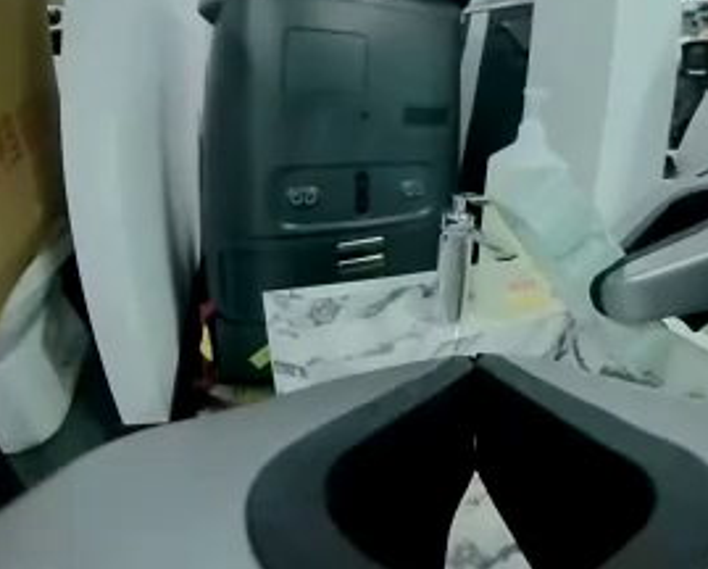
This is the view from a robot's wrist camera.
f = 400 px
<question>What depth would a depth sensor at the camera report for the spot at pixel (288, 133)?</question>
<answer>Estimated at 0.701 m.</answer>
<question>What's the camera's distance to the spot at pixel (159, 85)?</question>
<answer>0.818 m from the camera.</answer>
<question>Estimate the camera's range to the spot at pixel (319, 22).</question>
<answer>The camera is 0.620 m from the spot at pixel (319, 22).</answer>
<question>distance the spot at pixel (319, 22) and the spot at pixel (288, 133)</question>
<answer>Roughly 0.208 m in a straight line.</answer>
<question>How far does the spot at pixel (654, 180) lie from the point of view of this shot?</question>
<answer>About 0.612 m from the camera.</answer>
